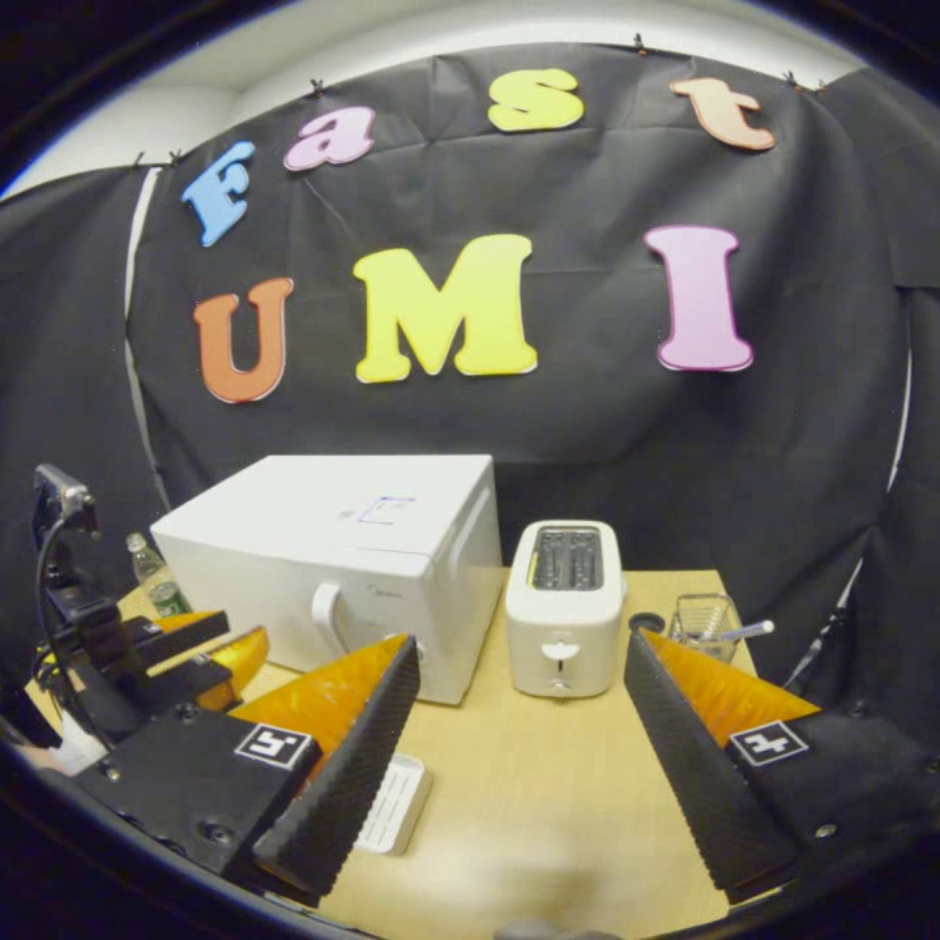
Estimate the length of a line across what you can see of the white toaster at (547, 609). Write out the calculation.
True span ≈ 11.6 cm
Opposite edges: (505, 609), (620, 609)
Span in the image = 620 - 505 = 115 px
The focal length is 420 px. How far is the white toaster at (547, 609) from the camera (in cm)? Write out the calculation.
Depth = focal length · true span / span in the image = 420 · 11.6 / 115 = 42.4 cm
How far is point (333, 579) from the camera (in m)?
0.36
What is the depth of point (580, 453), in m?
0.75
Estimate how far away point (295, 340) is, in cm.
77.1
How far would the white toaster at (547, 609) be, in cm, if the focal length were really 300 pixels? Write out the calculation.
Depth = focal length · true span / span in the image = 300 · 11.6 / 115 = 30.3 cm
